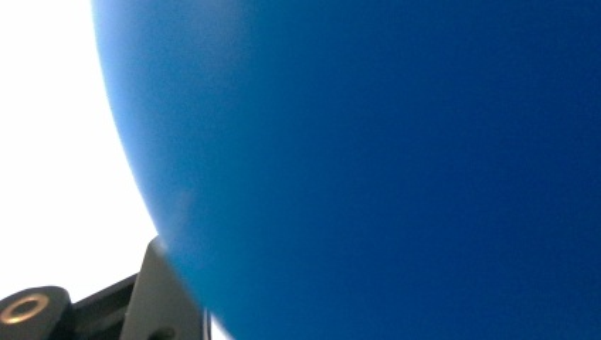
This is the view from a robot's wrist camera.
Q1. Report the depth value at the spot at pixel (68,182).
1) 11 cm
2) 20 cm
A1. 2) 20 cm

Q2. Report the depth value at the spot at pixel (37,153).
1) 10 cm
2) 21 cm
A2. 2) 21 cm

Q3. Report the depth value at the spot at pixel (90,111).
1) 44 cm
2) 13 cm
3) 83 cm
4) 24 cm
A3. 4) 24 cm

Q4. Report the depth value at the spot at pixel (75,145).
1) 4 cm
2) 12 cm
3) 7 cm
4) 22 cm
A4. 4) 22 cm

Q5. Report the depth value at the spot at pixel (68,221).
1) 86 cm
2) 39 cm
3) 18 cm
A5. 3) 18 cm

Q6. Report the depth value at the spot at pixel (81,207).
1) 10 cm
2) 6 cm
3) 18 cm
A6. 3) 18 cm

